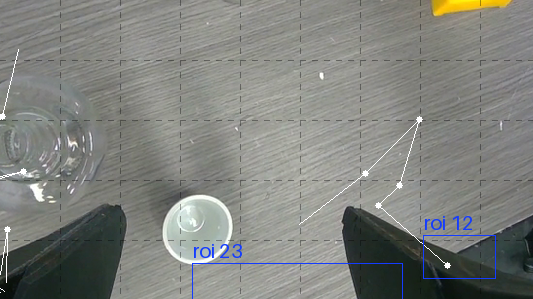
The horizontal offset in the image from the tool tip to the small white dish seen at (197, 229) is 0.026 metres to the left.
